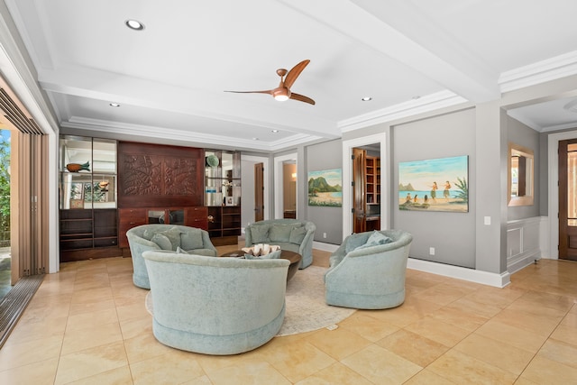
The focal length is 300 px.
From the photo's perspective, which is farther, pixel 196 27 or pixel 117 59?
pixel 117 59

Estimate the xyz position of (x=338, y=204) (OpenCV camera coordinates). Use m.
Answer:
(1.10, 0.26, 6.61)

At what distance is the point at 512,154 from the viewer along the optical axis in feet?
16.8

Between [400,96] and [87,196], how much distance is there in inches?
240

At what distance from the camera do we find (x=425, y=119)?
5.03m

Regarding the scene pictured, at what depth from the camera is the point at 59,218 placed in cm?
587

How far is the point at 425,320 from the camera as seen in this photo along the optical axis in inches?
121

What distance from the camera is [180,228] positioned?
16.4 ft

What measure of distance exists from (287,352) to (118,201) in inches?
214

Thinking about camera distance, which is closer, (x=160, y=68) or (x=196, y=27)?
(x=196, y=27)

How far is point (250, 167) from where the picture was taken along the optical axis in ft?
33.0

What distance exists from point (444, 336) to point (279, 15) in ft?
10.5

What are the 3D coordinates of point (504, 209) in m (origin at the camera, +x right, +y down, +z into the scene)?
(2.98, 0.24, 4.15)

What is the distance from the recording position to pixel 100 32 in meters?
2.87

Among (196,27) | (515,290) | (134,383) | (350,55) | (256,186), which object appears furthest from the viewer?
(256,186)

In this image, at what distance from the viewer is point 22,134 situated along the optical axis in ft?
15.2

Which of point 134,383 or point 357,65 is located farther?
point 357,65

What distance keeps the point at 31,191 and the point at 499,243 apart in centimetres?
699

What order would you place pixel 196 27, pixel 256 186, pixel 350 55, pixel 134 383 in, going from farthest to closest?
pixel 256 186
pixel 350 55
pixel 196 27
pixel 134 383

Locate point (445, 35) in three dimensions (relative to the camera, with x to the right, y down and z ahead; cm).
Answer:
(152, -151, 290)

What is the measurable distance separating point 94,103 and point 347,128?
453cm

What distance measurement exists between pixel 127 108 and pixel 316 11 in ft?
13.6

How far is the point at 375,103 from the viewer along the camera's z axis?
5.00 meters
